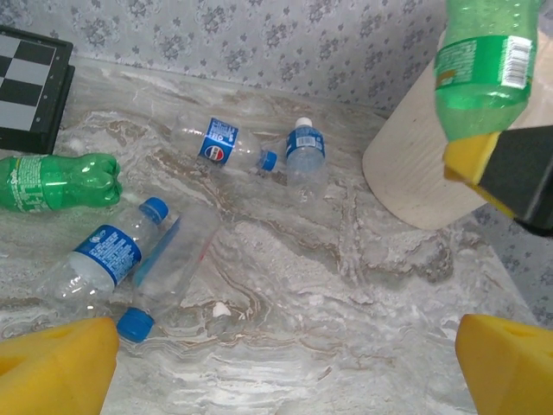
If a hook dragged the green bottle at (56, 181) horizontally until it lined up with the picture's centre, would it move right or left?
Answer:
Right
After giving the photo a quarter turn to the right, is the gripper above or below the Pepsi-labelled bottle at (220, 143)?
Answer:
Below
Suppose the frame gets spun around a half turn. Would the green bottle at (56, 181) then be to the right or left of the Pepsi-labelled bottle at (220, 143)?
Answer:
Right
